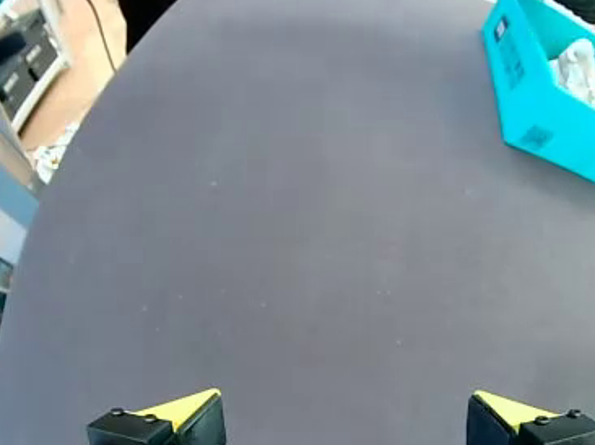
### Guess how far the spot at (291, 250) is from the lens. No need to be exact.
0.36 m

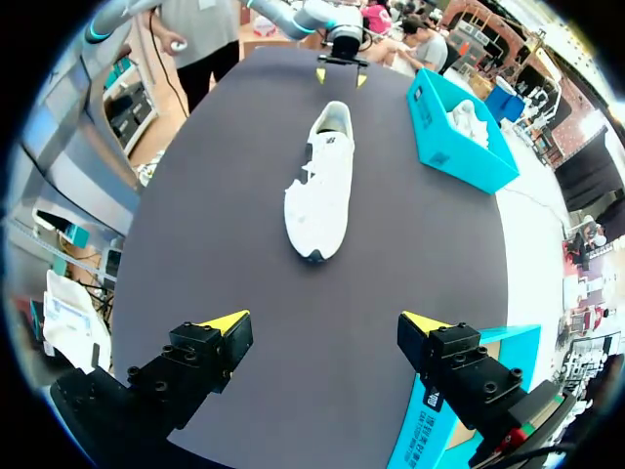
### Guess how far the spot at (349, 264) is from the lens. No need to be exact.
0.36 m

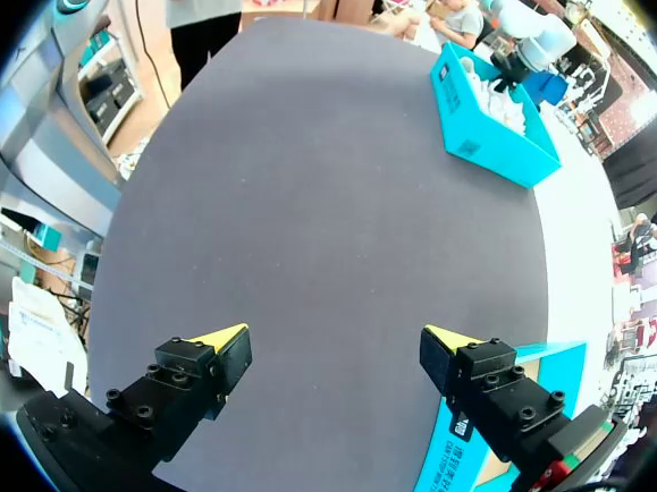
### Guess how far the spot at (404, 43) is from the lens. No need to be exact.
0.61 m

